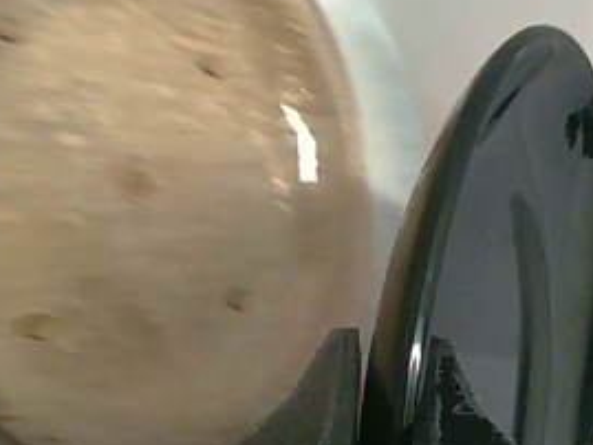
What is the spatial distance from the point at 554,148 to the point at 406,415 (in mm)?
112

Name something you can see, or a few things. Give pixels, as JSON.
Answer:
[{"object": "tan speckled plate", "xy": [87, 247]}]

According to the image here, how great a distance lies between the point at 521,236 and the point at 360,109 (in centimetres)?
9.1

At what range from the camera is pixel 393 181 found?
278mm

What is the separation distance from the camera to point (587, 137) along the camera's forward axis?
0.20m

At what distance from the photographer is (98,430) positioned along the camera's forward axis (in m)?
0.19

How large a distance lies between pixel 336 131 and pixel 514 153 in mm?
89

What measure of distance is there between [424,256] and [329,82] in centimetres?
15.7

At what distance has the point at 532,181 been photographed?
195 millimetres

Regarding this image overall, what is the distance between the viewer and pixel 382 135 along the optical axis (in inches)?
10.94

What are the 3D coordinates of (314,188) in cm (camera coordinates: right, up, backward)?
(0.6, 1.0, -25.2)

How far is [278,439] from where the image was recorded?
96 mm

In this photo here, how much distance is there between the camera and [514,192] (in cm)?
19.0

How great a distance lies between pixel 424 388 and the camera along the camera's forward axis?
0.365 feet

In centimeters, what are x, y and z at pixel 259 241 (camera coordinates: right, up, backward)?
(-0.9, -0.5, -23.5)
